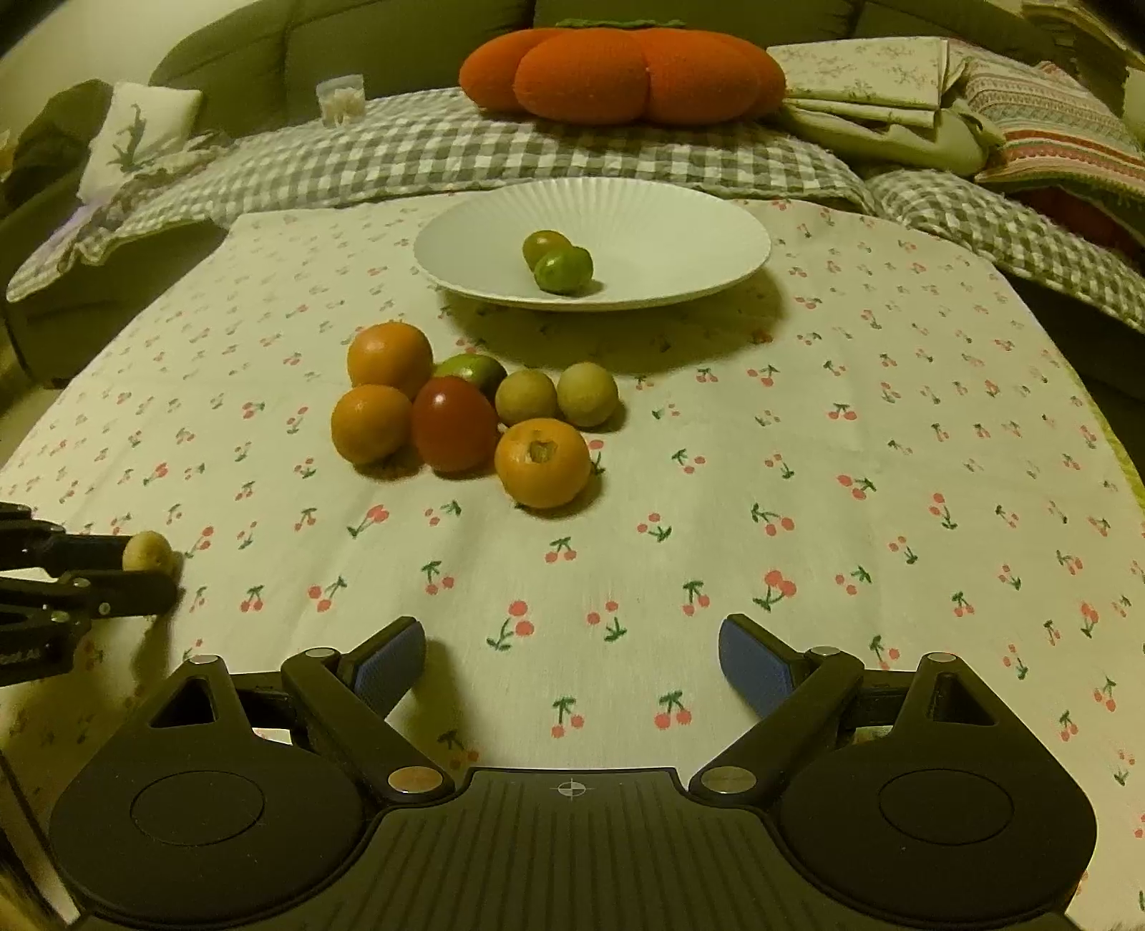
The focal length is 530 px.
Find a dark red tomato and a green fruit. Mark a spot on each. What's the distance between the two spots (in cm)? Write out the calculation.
Dark red tomato: pixel (451, 423), depth ~ 19.7 cm
Green fruit: pixel (471, 367), depth ~ 22.4 cm
Gap in the image plane ~ 2.8 cm
Depth gap = 22.4 - 19.7 = 2.7 cm
Straight-line distance = sqrt(gap in the image plane**2 + depth gap**2) = sqrt(2.8**2 + 2.7**2) = 3.9 cm
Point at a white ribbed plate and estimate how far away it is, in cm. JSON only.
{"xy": [681, 213], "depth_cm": 32.7}
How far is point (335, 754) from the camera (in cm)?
6.7
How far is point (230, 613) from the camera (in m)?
0.17
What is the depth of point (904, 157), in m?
0.45
